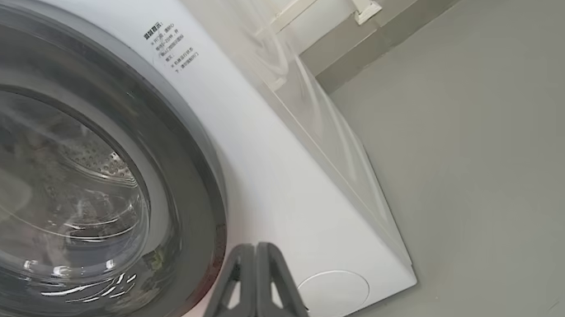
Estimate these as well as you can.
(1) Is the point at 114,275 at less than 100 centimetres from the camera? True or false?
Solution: True
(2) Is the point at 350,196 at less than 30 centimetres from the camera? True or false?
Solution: False
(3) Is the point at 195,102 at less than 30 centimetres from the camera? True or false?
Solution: False
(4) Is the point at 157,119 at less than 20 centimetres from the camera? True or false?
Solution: False
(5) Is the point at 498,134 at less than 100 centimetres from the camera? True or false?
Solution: True
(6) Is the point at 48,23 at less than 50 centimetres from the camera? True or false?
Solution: True
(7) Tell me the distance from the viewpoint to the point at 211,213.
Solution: Approximately 39.9 centimetres
